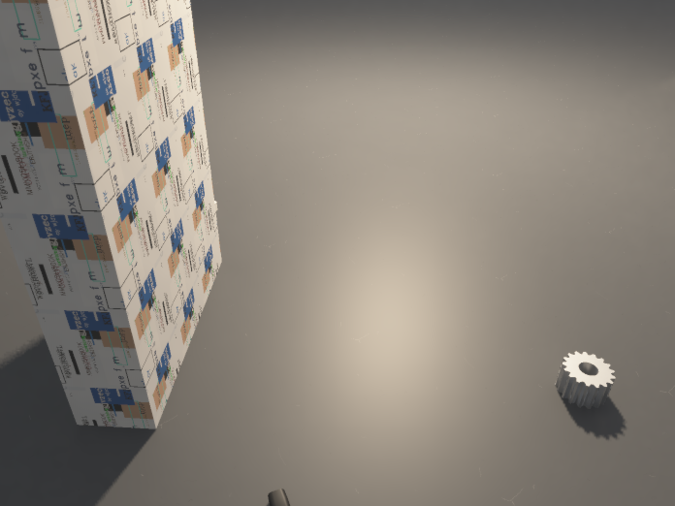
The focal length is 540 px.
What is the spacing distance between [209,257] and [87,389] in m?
0.167

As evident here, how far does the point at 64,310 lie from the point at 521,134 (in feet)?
2.289

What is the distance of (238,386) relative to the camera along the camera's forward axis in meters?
0.395

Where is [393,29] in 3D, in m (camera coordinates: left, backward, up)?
(-0.146, -1.426, 0.589)

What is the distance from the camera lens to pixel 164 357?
37.2 cm

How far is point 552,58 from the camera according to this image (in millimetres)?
1188

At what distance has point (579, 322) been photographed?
18.14 inches

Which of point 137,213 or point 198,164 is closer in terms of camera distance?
point 137,213

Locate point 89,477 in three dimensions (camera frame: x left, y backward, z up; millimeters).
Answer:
(152, -332, -138)

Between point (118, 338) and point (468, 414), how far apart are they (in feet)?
0.771

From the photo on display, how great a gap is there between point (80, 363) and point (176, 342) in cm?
7.8

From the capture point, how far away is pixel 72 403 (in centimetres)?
35.1

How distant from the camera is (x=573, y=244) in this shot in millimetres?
561

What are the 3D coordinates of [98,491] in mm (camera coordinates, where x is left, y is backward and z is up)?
(143, -324, -143)

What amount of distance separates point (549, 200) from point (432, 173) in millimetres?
144

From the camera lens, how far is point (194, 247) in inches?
17.00

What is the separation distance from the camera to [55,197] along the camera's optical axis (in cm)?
26.5

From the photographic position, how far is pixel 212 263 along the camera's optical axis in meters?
0.491

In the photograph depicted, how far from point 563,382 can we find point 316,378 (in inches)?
6.94
